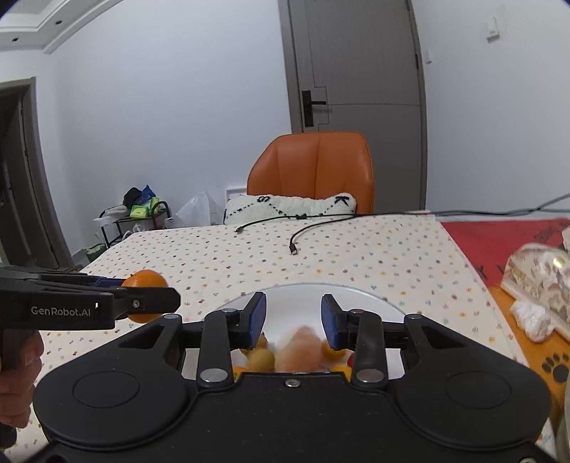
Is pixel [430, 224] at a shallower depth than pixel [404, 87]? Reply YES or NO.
YES
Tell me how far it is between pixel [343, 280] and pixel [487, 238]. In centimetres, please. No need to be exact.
Close to 30 cm.
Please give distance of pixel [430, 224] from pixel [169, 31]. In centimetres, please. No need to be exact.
Just about 207 cm.
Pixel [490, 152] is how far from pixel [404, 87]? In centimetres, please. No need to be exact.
Around 84 cm.
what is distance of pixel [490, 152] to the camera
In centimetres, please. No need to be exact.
84 cm.
